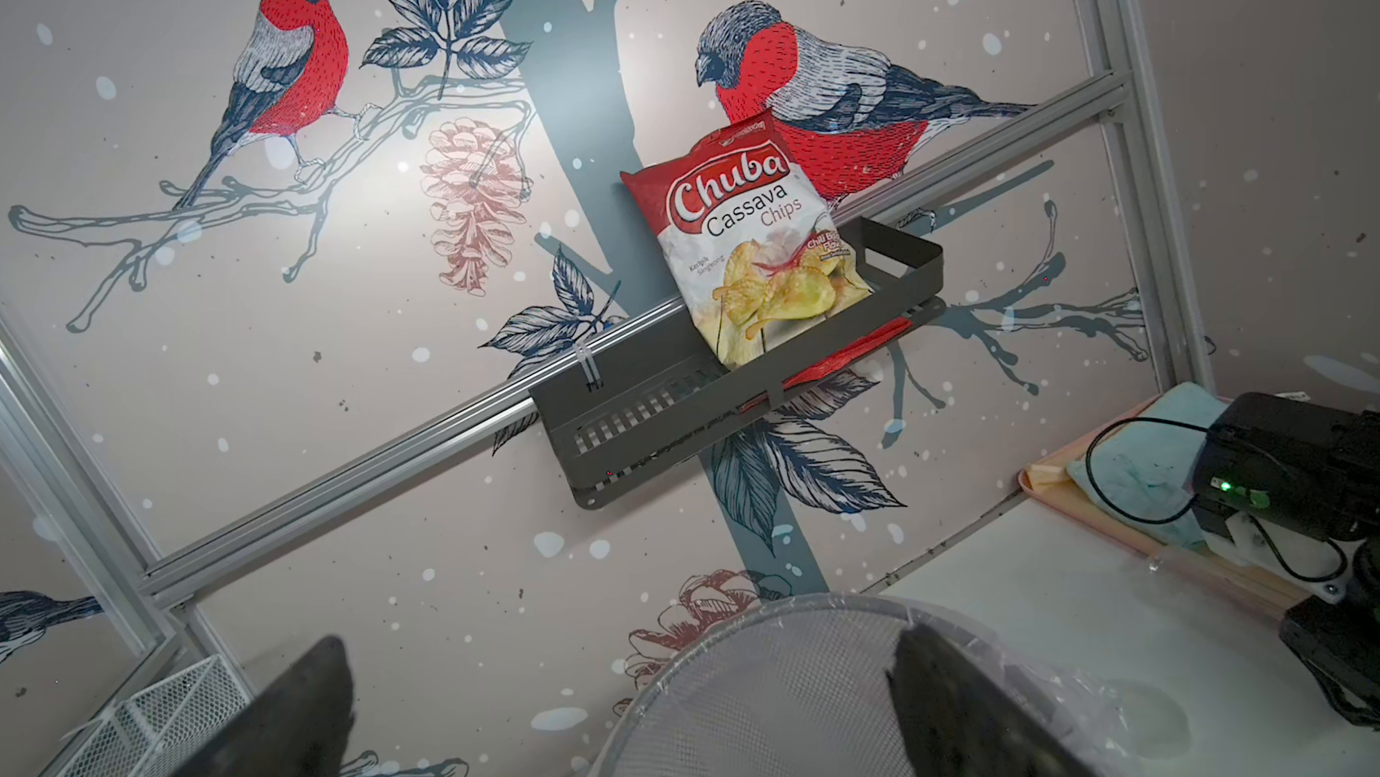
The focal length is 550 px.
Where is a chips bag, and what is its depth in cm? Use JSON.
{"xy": [749, 240], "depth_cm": 53.9}
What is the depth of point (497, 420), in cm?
55.7
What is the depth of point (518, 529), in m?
0.630
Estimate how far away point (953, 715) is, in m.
0.078
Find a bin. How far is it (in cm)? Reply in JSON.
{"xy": [766, 715], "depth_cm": 36.4}
